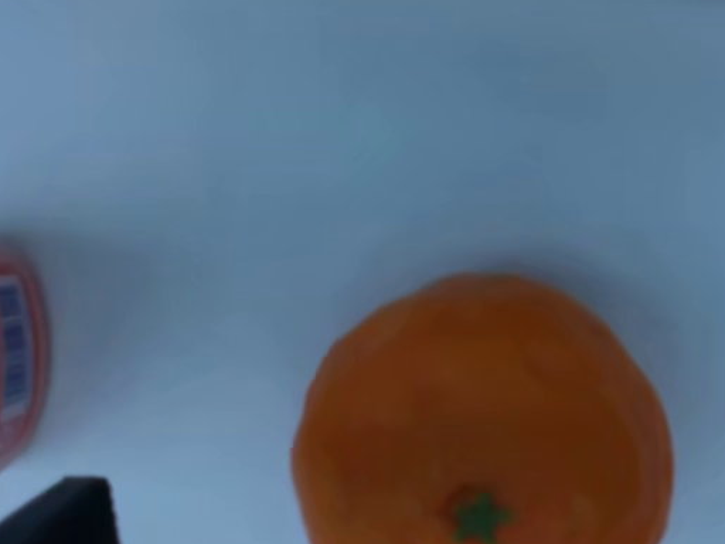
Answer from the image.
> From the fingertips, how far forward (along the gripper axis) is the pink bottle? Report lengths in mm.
Approximately 67 millimeters
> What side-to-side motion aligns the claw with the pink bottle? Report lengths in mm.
92 millimeters to the left
